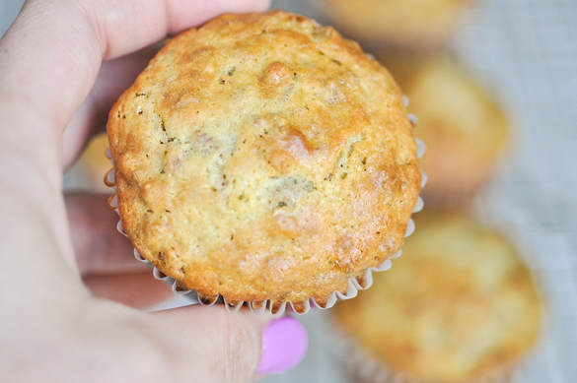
Prompt: Say the depth of the blurred muffin in background at (451, 126). (Unit: cm) Tell me briefly.
Response: Roughly 30.7 cm.

Prompt: Which has the lower depth value, pixel (8, 146) or pixel (131, 28)? Tell me briefly.
Response: Pixel (8, 146), it seems.

Prompt: Which is nearer in depth, pixel (119, 73) or the muffin at (264, 159)? Tell me briefly.
Response: Closer: the muffin at (264, 159)

